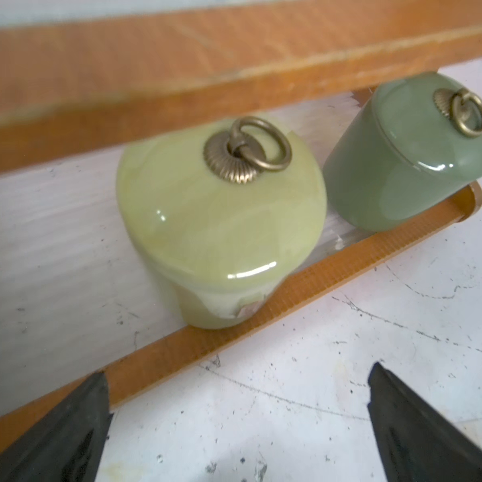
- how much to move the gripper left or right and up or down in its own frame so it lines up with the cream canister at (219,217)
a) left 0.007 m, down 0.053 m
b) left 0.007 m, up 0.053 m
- b
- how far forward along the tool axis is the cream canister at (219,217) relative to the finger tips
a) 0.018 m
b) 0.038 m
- a
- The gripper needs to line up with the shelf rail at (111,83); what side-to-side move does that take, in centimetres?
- Left 1.8 cm
